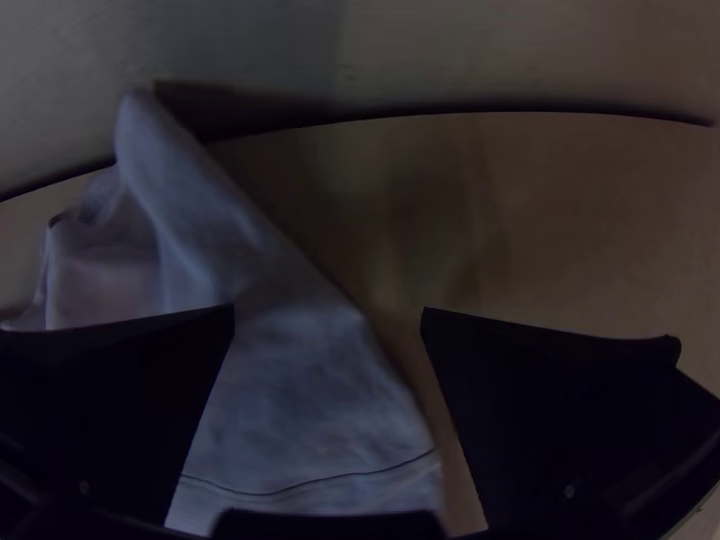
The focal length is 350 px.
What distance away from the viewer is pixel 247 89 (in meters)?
0.13

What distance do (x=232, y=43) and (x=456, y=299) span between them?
0.13 m

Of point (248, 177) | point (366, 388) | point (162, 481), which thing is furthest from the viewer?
point (248, 177)

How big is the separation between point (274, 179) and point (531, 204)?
0.357 ft

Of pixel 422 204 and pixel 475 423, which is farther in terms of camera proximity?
pixel 422 204

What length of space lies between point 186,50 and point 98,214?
0.10 meters

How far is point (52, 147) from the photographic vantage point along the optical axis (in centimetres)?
13.6

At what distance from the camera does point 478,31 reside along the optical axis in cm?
10.2

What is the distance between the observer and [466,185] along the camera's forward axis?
0.434 ft

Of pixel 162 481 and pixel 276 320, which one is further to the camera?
pixel 276 320

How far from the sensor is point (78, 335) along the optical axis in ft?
0.17

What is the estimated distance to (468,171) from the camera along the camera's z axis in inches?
5.23

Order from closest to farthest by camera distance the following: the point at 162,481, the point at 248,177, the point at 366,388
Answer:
1. the point at 162,481
2. the point at 366,388
3. the point at 248,177

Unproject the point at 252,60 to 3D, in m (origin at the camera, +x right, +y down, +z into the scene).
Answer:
(-0.041, -0.082, 0.112)

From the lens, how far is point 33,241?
0.14 meters

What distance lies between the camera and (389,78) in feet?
0.43

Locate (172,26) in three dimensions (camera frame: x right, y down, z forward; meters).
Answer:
(-0.066, -0.085, 0.085)

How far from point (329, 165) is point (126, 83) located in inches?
3.96

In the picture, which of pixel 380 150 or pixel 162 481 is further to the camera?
pixel 380 150

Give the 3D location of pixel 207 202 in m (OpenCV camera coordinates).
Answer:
(-0.056, -0.024, 0.117)

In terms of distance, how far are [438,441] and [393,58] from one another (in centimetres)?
15.2

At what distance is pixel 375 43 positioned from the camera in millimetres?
110

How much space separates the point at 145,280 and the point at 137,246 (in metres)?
0.02
